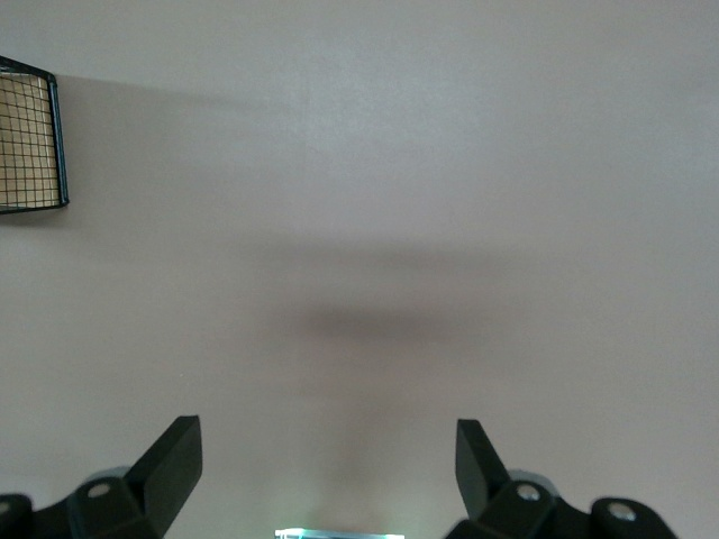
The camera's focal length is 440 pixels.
- How far is the rack at 29,140 located from pixel 693,249?
- 82.6 cm.
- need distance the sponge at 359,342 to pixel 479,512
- Sponge not found.
- Give me the range from the camera to pixel 566,112.
- 51.6 cm.
- If I'm looking through this camera, how far away is pixel 97,361?
- 59.9 cm.
